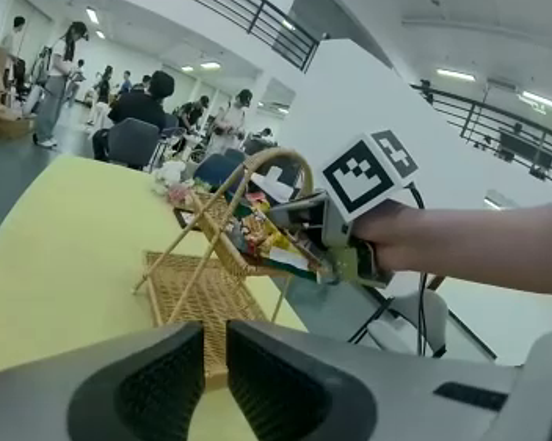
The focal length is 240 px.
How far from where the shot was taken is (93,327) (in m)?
0.27

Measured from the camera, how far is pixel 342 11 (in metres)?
4.73

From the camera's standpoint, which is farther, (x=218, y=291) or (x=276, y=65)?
(x=276, y=65)

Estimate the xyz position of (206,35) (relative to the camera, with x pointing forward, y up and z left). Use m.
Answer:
(3.270, 3.169, 1.011)

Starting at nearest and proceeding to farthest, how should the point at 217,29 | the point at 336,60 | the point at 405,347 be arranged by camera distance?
the point at 405,347 < the point at 217,29 < the point at 336,60

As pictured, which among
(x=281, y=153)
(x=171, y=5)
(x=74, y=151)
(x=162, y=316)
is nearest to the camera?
(x=281, y=153)

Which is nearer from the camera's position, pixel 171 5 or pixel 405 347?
pixel 405 347

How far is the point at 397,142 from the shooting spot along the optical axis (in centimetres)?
23.7

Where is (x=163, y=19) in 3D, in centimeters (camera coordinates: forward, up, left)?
(283.8, 333.0, 162.3)

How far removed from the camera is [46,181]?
0.46 meters

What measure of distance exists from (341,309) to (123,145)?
8.774ft

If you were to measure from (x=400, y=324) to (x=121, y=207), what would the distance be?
3.54m

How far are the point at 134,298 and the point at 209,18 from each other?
457.3 cm

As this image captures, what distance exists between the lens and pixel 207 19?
313.7cm

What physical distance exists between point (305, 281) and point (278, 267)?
8.265ft

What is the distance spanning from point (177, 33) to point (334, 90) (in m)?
3.08

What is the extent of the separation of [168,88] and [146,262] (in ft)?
5.91

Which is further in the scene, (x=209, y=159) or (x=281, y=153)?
(x=209, y=159)

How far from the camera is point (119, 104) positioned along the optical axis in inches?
59.64

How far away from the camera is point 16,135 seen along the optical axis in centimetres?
161.8

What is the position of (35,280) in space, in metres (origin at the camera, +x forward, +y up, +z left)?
(0.255, -0.107, 0.382)

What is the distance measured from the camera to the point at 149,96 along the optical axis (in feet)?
5.33

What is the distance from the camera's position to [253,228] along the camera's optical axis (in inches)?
12.01
